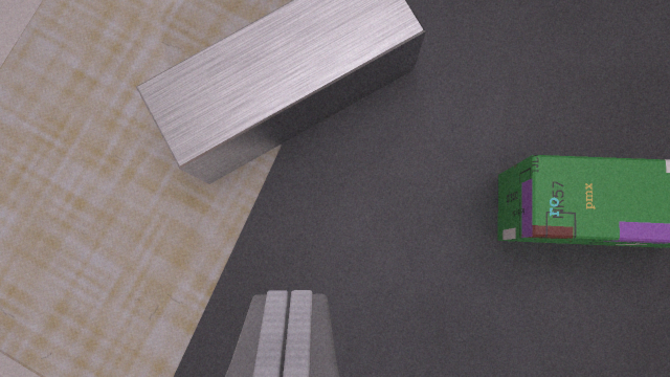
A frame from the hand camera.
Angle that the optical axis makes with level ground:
83°
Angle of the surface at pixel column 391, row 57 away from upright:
1°
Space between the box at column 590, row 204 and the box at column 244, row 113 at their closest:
6.2 centimetres
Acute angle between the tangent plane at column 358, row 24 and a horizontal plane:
0°
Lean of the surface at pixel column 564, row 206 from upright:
90°
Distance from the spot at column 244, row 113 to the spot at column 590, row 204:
13.1 centimetres
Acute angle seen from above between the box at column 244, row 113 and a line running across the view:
29°
